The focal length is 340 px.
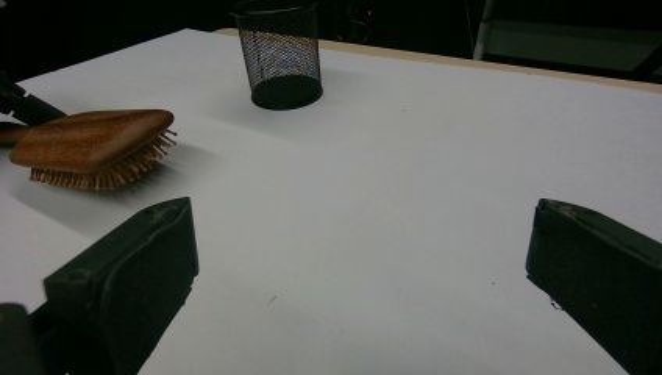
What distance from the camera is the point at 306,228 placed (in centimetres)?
22.9

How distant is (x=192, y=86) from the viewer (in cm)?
42.9

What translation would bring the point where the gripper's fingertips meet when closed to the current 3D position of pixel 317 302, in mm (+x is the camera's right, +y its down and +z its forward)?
(-16, 57, 73)

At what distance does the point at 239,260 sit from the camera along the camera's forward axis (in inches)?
8.33

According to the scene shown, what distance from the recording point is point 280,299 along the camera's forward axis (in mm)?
189

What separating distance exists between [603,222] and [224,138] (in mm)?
305

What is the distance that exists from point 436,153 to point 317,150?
0.102 meters

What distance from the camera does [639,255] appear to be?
0.062 metres

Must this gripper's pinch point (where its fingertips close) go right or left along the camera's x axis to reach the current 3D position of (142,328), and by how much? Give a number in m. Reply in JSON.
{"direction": "left", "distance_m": 0.044}

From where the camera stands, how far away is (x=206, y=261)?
0.694 ft

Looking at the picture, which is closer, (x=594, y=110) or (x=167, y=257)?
(x=167, y=257)

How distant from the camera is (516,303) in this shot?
17.8 centimetres

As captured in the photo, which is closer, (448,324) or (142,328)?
(142,328)

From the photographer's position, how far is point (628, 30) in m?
1.238

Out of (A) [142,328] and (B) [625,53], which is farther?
(B) [625,53]

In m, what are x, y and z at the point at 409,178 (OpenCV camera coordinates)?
(0.062, -0.006, 0.263)

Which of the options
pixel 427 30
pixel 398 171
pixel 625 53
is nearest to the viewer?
pixel 398 171

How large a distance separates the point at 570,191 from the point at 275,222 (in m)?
0.213

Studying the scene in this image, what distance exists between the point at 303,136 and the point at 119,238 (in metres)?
0.263

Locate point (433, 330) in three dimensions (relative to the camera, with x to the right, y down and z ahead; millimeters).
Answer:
(52, 72, 170)

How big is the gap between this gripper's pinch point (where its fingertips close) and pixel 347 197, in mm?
138

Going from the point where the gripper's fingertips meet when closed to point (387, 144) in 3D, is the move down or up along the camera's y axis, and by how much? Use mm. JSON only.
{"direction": "up", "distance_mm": 44}

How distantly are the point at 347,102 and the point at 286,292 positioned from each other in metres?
0.240

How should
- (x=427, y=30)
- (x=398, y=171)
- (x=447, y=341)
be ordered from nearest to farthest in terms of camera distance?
(x=447, y=341) < (x=398, y=171) < (x=427, y=30)

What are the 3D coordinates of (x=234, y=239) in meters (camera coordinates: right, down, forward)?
(-0.063, 0.035, 0.225)

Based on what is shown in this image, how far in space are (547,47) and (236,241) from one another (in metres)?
1.637

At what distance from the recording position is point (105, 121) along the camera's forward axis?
267mm
